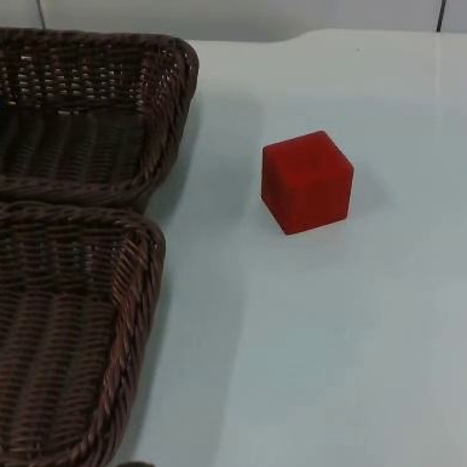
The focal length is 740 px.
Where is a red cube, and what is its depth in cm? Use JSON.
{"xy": [306, 183], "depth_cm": 50.9}
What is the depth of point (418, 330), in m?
0.476
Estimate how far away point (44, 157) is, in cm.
58.8
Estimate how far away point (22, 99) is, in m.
0.634
